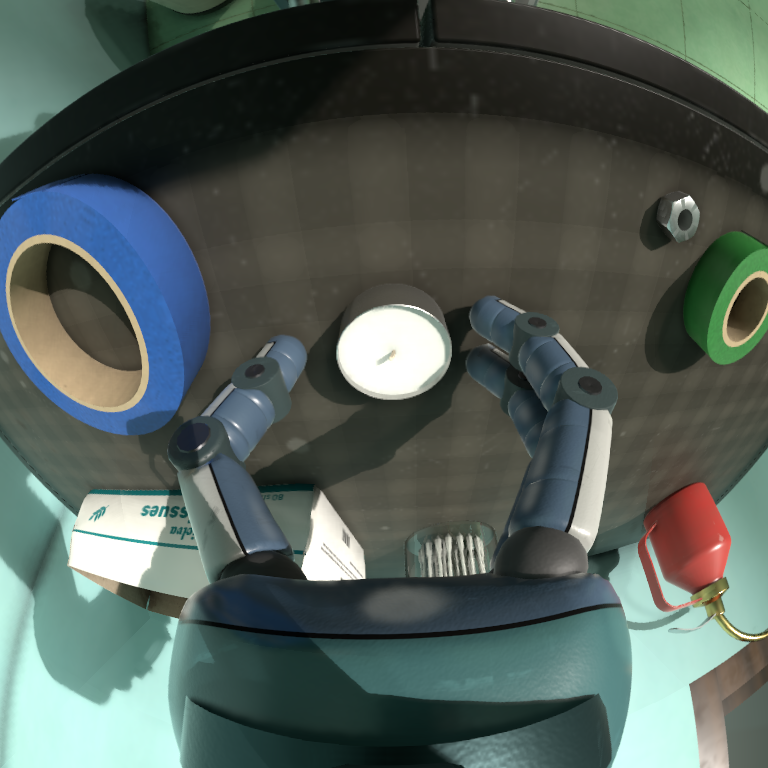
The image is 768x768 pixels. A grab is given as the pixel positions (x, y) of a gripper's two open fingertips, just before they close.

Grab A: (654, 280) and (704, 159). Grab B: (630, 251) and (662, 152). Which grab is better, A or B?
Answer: A

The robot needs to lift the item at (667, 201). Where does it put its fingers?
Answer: [[658, 261], [687, 166]]

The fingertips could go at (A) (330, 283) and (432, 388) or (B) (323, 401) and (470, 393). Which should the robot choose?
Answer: A

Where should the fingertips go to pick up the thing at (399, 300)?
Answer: [[309, 342], [477, 332]]

